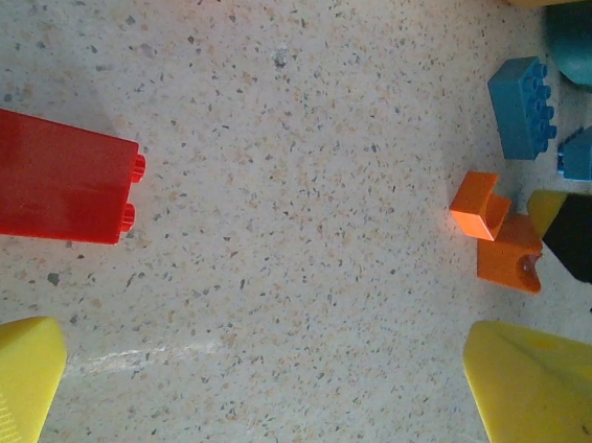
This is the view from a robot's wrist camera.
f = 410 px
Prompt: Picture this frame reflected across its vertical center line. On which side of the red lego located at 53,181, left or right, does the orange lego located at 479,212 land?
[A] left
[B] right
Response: [A] left

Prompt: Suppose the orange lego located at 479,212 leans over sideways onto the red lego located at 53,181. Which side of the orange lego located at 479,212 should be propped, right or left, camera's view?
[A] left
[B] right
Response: [A] left

